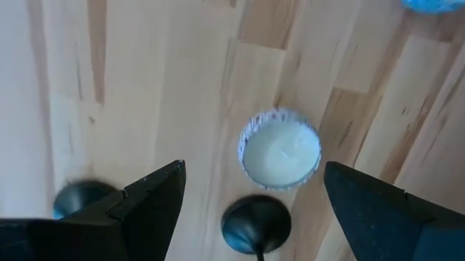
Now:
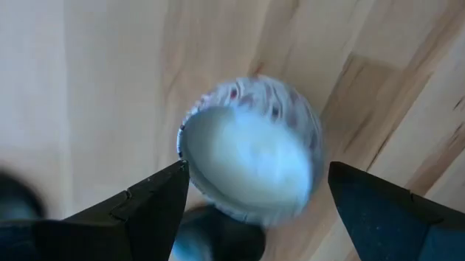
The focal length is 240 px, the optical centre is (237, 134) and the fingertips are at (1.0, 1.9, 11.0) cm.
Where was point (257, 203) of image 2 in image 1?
[289, 182]
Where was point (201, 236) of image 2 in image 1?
[244, 220]
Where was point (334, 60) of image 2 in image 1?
[324, 92]
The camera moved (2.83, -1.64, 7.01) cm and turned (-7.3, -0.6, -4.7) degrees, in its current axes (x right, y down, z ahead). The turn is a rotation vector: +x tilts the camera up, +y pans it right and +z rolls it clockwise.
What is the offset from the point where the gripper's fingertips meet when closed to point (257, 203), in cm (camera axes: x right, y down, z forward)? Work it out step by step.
Match in image 1: (289, 182)
Lens distortion: small
With the camera's turn undone = (289, 182) rotated by (7.3, 0.6, 4.7) degrees = (288, 155)
Parallax in y = 155 - 203 = -48 px
Pixels from centre = 155 - 134 = 21 px
Depth = (focal length * move down - pixels from centre * move ahead) / parallax = (240 * (-1.64) - 21 * 7.01) / (-48) = (-393.6 - 147.21) / (-48) = -540.81 / (-48) = 11.3 cm
Right of the camera = (x - centre x) * depth / focal length = (257 - 237) * 11.3 / 240 = 0.9 cm
Down from the camera = (y - centre y) * depth / focal length = (203 - 134) * 11.3 / 240 = 3.2 cm
Offset = (right, down, depth) - fingertips = (0.9, 3.2, 11.3) - (1.0, 1.9, 11.0) = (-0.1, 1.3, 0.3) cm
Would closing now pinch that exact spot? maybe
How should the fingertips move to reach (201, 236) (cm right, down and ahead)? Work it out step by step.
Match in image 1: (244, 220)
Lens distortion: small
With the camera's turn undone = (244, 220) rotated by (7.3, 0.6, 4.7) degrees = (241, 187)
Parallax in y = 187 - 236 = -49 px
Pixels from centre = 187 - 134 = 53 px
Depth = (focal length * move down - pixels from centre * move ahead) / parallax = (240 * (-1.64) - 53 * 7.01) / (-49) = (-393.6 - 371.53) / (-49) = -765.13 / (-49) = 15.6 cm
Right of the camera = (x - centre x) * depth / focal length = (201 - 237) * 15.6 / 240 = -2.3 cm
Down from the camera = (y - centre y) * depth / focal length = (236 - 134) * 15.6 / 240 = 6.6 cm
Offset = (right, down, depth) - fingertips = (-2.3, 6.6, 15.6) - (1.0, 1.9, 11.0) = (-3.3, 4.7, 4.6) cm
Would closing now pinch that exact spot? no
